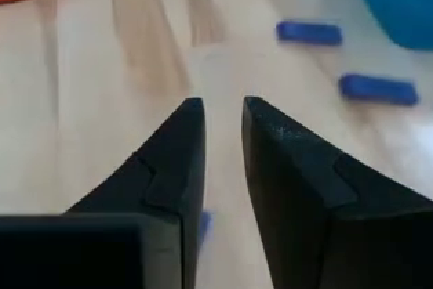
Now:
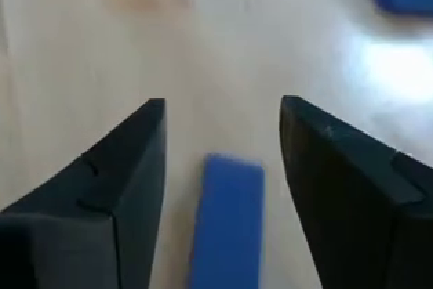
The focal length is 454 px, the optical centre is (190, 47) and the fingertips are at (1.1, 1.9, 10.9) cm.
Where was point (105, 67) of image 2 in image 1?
[122, 138]
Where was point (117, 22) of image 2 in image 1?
[135, 104]
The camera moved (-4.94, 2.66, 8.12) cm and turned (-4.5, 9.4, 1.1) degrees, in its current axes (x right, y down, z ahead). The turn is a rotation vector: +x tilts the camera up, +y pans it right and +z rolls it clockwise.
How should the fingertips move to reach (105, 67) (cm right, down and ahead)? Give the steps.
Match in image 1: (122, 138)
Lens distortion: small
Without the rotation = (122, 138) rotated by (4.5, -9.4, -1.1) degrees = (46, 106)
Parallax in x = 46 − 105 = -59 px
Pixels from centre = 46 − 190 = -144 px
Depth = (focal length × move right − pixels from centre × move ahead) / parallax = (454 × (-4.94) − (-144) × 8.12) / (-59) = (-2242.76 − (-1169.28)) / (-59) = -1073.48 / (-59) = 18.2 cm
Right of the camera = (x − centre x) × depth / focal length = (105 − 190) × 18.2 / 454 = -3.4 cm
Down from the camera = (y − centre y) × depth / focal length = (67 − 47) × 18.2 / 454 = 0.8 cm
Offset = (right, down, depth) − fingertips = (-3.4, 0.8, 18.2) − (1.1, 1.9, 10.9) = (-4.5, -1.1, 7.3) cm
Between the fingers? no
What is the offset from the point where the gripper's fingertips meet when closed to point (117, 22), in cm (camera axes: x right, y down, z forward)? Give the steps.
Match in image 1: (135, 104)
Lens distortion: small
Without the rotation = (135, 104) rotated by (4.5, -9.4, -1.1) degrees = (59, 71)
Parallax in x = 59 − 117 = -58 px
Pixels from centre = 59 − 190 = -131 px
Depth = (focal length × move right − pixels from centre × move ahead) / parallax = (454 × (-4.94) − (-131) × 8.12) / (-58) = (-2242.76 − (-1063.72)) / (-58) = -1179.04 / (-58) = 20.3 cm
Right of the camera = (x − centre x) × depth / focal length = (117 − 190) × 20.3 / 454 = -3.3 cm
Down from the camera = (y − centre y) × depth / focal length = (22 − 47) × 20.3 / 454 = -1.1 cm
Offset = (right, down, depth) − fingertips = (-3.3, -1.1, 20.3) − (1.1, 1.9, 10.9) = (-4.4, -3.0, 9.4) cm
Between the fingers? no
